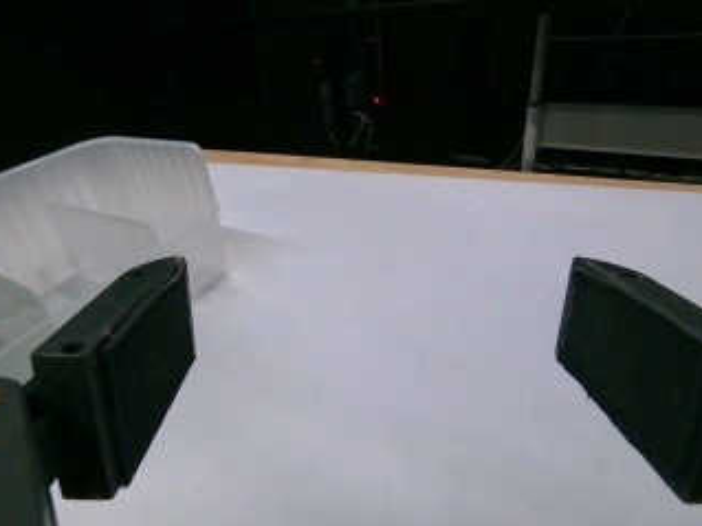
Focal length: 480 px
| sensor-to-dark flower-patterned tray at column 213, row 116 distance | not in the image |
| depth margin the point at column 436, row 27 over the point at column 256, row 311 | 125.2 cm |
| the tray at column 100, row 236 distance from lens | 32.5 cm |
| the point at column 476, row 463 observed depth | 20.4 cm |
